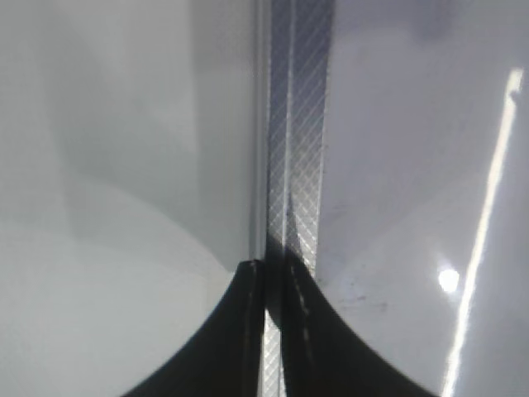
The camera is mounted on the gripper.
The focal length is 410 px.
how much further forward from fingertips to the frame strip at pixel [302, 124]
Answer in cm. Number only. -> 0.7
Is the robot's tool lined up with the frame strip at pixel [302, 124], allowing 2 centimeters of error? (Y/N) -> N
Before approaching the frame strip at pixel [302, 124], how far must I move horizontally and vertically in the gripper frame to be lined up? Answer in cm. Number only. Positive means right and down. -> 0.7, -5.2
